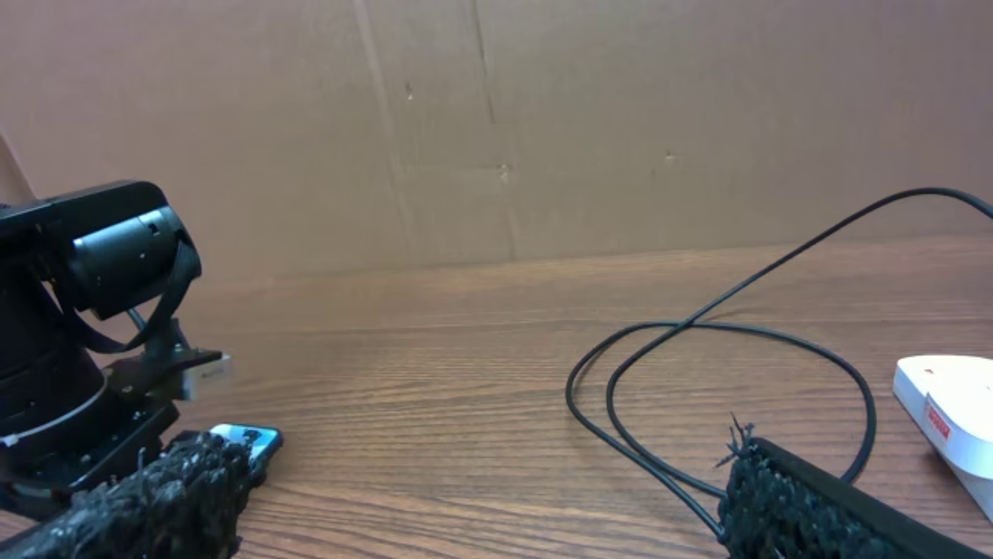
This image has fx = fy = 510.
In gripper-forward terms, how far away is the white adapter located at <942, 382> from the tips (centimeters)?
17.1
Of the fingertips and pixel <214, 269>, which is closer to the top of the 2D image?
pixel <214, 269>
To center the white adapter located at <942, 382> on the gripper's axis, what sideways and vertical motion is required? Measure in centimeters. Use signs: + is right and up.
(26.4, -10.7)
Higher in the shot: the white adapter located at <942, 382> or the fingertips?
the white adapter located at <942, 382>
